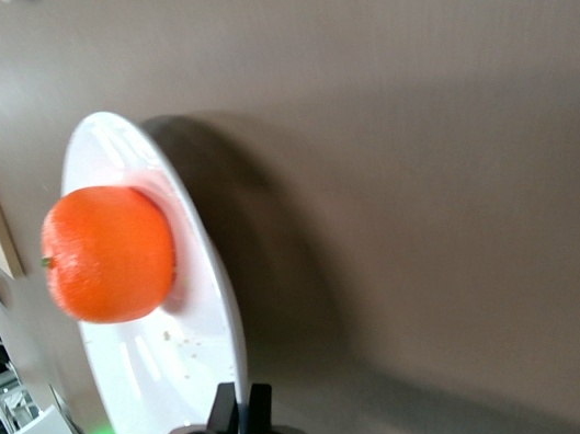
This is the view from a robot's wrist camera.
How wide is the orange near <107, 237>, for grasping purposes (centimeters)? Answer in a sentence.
To fit around the orange near <107, 237>, the fingers should spread 6.1 centimeters.
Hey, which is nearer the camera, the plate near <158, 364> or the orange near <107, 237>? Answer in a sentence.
Checking the plate near <158, 364> against the orange near <107, 237>, the one with less depth is the orange.
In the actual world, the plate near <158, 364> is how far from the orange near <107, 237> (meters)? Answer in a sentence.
The vector from the plate near <158, 364> to the orange near <107, 237> has a length of 0.113 meters.
